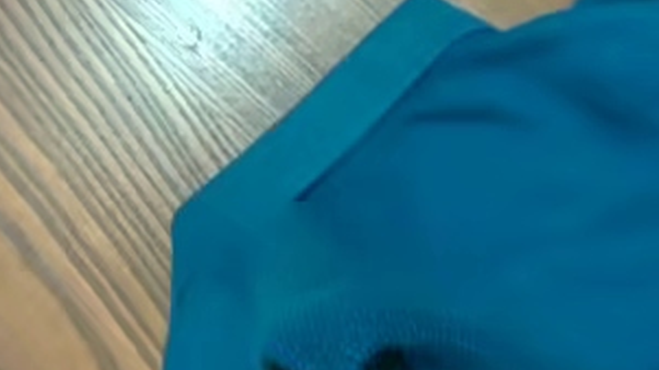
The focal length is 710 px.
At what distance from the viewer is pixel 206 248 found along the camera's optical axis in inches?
12.99

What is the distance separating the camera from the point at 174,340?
33.0 cm

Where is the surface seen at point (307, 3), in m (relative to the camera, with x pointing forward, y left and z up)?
(0.345, 0.011, 0.090)

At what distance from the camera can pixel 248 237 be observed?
32.7cm

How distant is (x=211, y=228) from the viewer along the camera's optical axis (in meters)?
0.331

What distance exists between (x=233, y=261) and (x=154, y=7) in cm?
13.0

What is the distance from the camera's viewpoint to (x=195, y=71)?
0.344 metres

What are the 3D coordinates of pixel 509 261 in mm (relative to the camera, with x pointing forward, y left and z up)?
(323, -81, -34)

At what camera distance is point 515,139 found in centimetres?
32.3

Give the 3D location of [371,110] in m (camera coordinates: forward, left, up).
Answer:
(0.327, -0.019, 0.035)

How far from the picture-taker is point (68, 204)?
34.3 cm

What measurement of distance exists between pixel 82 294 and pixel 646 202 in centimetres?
26.3

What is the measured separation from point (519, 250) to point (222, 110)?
0.154 m

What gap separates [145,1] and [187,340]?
16.2 centimetres

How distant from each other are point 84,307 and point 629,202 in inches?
10.06

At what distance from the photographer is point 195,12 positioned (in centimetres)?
34.5

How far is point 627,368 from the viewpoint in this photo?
321 mm

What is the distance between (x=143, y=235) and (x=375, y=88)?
0.129 m
